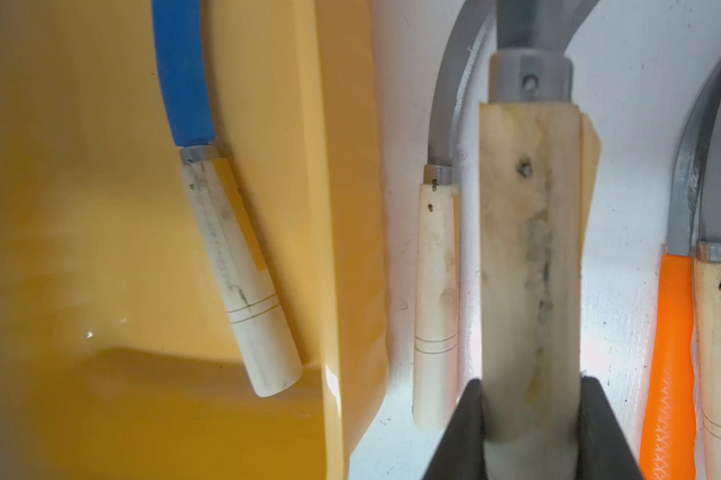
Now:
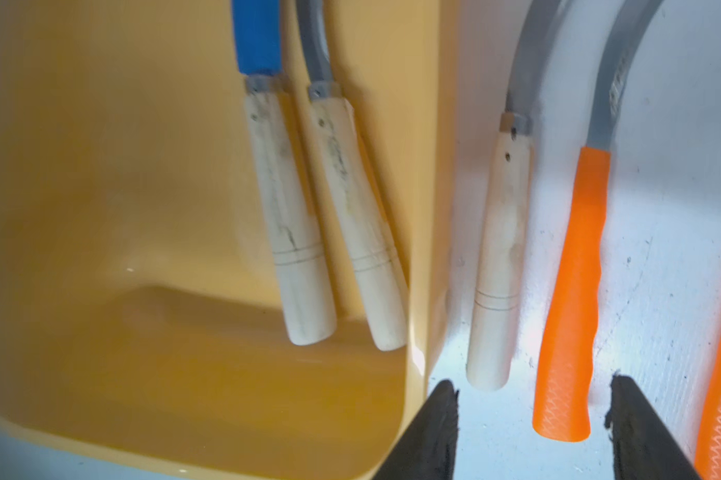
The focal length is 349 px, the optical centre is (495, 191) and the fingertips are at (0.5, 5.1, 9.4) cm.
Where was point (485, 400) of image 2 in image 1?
[429, 440]
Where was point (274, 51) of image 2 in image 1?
[206, 121]
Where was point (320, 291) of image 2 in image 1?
[278, 342]
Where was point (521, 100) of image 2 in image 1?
[441, 151]
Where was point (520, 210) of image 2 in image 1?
[448, 256]
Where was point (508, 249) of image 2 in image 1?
[438, 294]
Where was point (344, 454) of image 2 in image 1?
out of view
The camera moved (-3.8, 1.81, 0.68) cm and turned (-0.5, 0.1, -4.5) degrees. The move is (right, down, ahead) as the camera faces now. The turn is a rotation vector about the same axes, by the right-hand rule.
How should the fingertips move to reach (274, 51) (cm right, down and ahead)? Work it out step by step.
Match in image 1: (206, 121)
Lens distortion: small
Corrected for the turn = (206, 121) rotated by (0.5, -0.1, 4.5) degrees = (211, 95)
Disparity in x = 211 - 274 = -63 px
Pixels from centre = 211 - 495 = -284 px
Depth = (focal length * move right - pixels from centre * move ahead) / disparity = (349 * (-3.8) - (-284) * 0.68) / (-63) = (-1326.2 - (-193.12)) / (-63) = -1133.08 / (-63) = 18.0 cm
Right of the camera ≈ -11.4 cm
Down from the camera ≈ -6.8 cm
From the fingertips = (right, down, depth) - fingertips = (-11.4, -6.8, 18.0) - (0.5, 5.1, 9.4) = (-11.9, -11.9, 8.6) cm
Between the fingers? no
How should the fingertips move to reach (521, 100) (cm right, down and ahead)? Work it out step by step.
Match in image 1: (441, 151)
Lens distortion: small
Corrected for the turn = (441, 151) rotated by (0.5, -0.1, 4.5) degrees = (444, 144)
Disparity in x = 444 - 521 = -77 px
Pixels from centre = 444 - 495 = -51 px
Depth = (focal length * move right - pixels from centre * move ahead) / disparity = (349 * (-3.8) - (-51) * 0.68) / (-77) = (-1326.2 - (-34.68)) / (-77) = -1291.52 / (-77) = 16.8 cm
Right of the camera ≈ 1.2 cm
Down from the camera ≈ -4.1 cm
From the fingertips = (right, down, depth) - fingertips = (1.2, -4.1, 16.8) - (0.5, 5.1, 9.4) = (0.7, -9.2, 7.4) cm
Between the fingers? no
